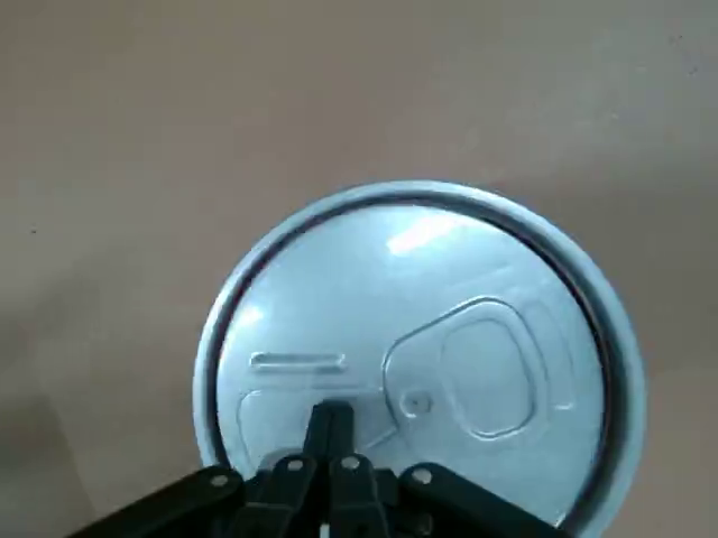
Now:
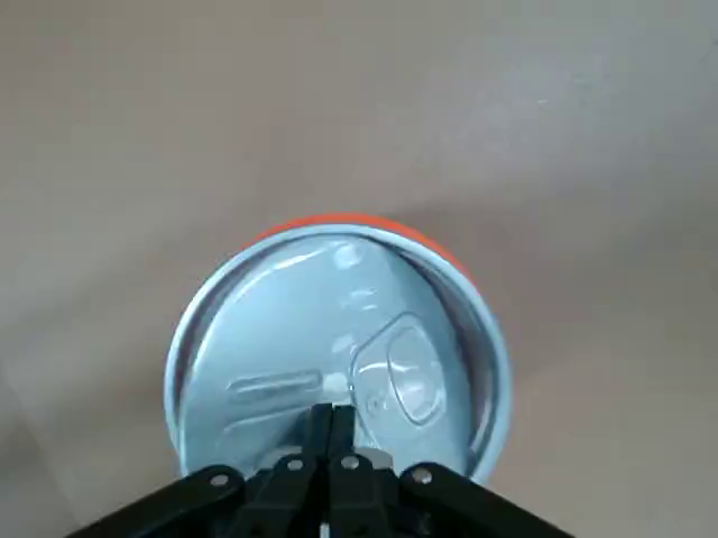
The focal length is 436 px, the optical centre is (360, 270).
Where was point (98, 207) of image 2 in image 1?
[132, 194]
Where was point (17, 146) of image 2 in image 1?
[54, 130]
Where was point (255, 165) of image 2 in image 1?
[299, 148]
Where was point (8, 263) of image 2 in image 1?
[41, 254]
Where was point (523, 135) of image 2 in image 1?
[605, 110]
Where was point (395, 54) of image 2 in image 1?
[456, 23]
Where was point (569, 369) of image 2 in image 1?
[660, 384]
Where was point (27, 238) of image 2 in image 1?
[61, 226]
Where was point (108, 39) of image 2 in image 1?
[148, 17]
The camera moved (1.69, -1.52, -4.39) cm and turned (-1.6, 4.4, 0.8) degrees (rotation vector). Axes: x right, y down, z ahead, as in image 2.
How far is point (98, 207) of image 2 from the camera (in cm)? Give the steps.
Same point in image 1: (132, 194)
Lens distortion: small
With the camera's turn undone = (132, 194) rotated by (1.6, -4.4, -0.8) degrees = (85, 181)
Disparity in y = 181 - 207 = -26 px
Pixels from centre = 181 - 270 = -89 px
Depth = (focal length × move down - pixels from centre × move ahead) / disparity = (436 × (-1.52) - (-89) × (-4.39)) / (-26) = (-662.72 - 390.71) / (-26) = -1053.43 / (-26) = 40.5 cm
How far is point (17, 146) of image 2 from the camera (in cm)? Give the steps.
Same point in image 1: (54, 130)
Lens distortion: small
With the camera's turn undone = (54, 130) rotated by (1.6, -4.4, -0.8) degrees = (-5, 112)
Disparity in y = 112 - 146 = -34 px
Pixels from centre = 112 - 270 = -158 px
Depth = (focal length × move down - pixels from centre × move ahead) / disparity = (436 × (-1.52) - (-158) × (-4.39)) / (-34) = (-662.72 - 693.62) / (-34) = -1356.34 / (-34) = 39.9 cm
